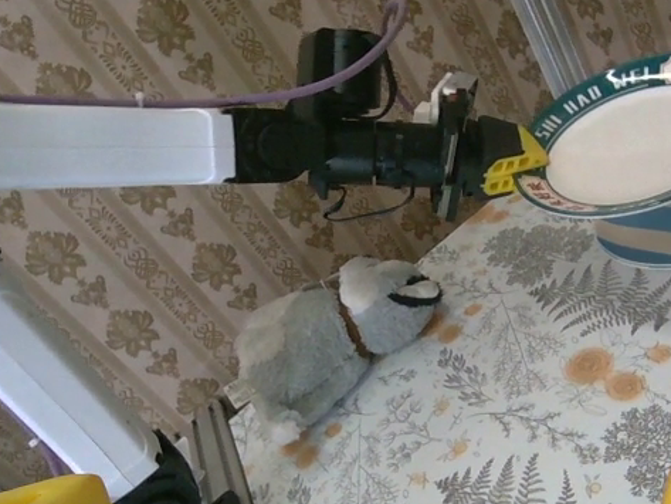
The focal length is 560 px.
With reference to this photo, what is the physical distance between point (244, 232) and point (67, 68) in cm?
28.0

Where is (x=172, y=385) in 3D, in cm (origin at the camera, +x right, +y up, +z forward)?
(-22.8, -18.8, 78.8)

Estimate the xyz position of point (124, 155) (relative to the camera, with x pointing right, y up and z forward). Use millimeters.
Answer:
(-147, 67, 403)

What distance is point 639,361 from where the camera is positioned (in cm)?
42.0

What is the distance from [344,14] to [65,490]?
30.09 inches

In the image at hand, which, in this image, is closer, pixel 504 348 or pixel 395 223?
pixel 504 348

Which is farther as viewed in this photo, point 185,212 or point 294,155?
point 185,212

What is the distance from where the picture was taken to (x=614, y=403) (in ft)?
1.322

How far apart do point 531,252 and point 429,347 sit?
0.541ft

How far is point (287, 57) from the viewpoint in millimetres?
749

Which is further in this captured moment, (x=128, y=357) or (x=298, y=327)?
(x=128, y=357)

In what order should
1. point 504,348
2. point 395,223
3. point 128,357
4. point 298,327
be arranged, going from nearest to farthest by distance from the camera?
point 504,348
point 298,327
point 128,357
point 395,223

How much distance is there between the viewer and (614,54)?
2.554 ft

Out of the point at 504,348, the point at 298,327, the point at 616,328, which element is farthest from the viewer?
the point at 298,327

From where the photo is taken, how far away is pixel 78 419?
1.350 ft

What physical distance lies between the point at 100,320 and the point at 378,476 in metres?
0.438

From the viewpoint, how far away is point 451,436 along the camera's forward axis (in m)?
0.479

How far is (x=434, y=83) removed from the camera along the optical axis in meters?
0.819

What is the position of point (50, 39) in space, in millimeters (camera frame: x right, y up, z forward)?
(-322, 240, 666)

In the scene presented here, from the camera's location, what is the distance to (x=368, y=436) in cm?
54.7

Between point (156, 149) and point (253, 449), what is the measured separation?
0.391 meters

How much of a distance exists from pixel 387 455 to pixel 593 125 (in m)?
0.361

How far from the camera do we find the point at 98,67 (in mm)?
686
